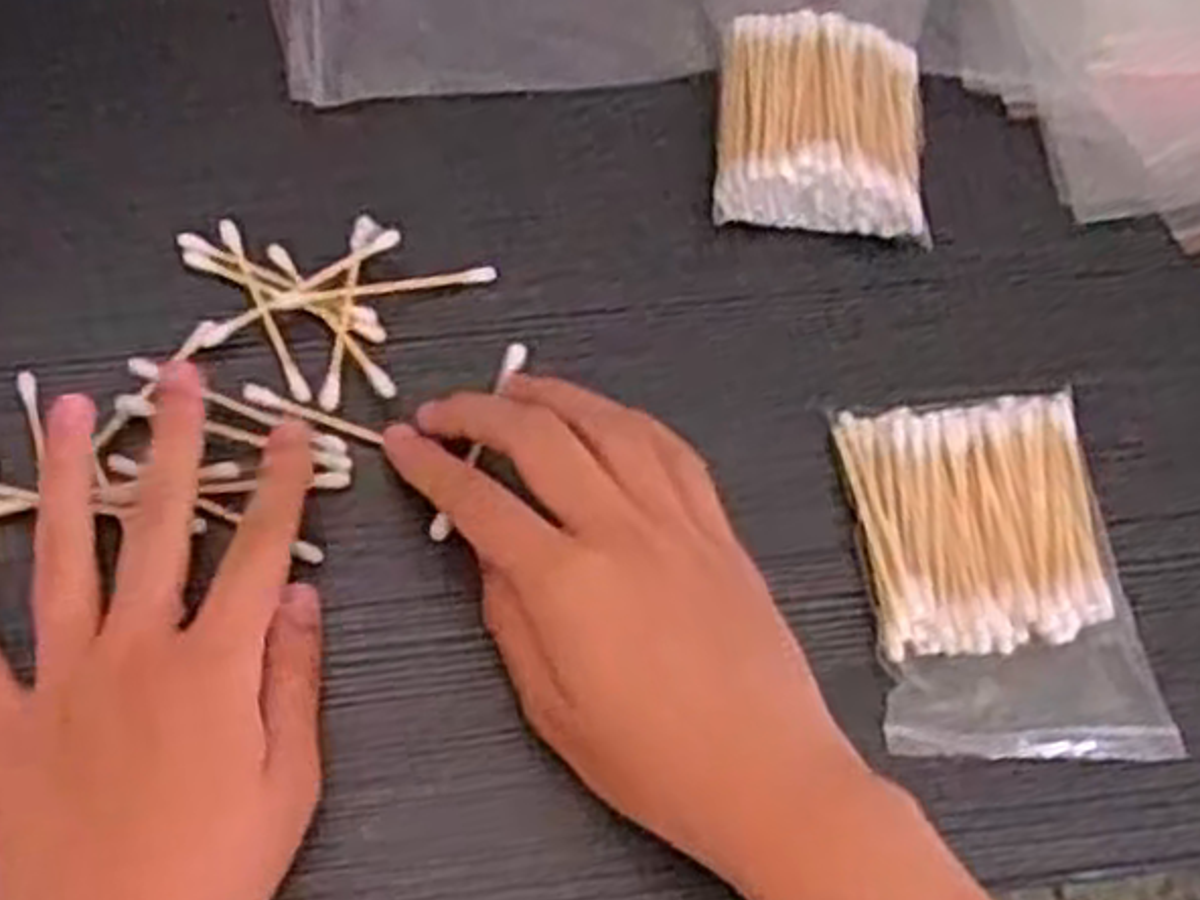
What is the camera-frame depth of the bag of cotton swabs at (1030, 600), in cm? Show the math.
Opposite edges: (977, 399), (1040, 761)
True span parallel to the image plane ≈ 10.2 cm
Span in pixels = √((1040 − 977)² + (761 − 399)²) = 367 px
Focal length ≈ 1480 px
Depth = focal length × true span ÷ span in pixels = 1480 × 10.2 ÷ 367 = 41.1 cm
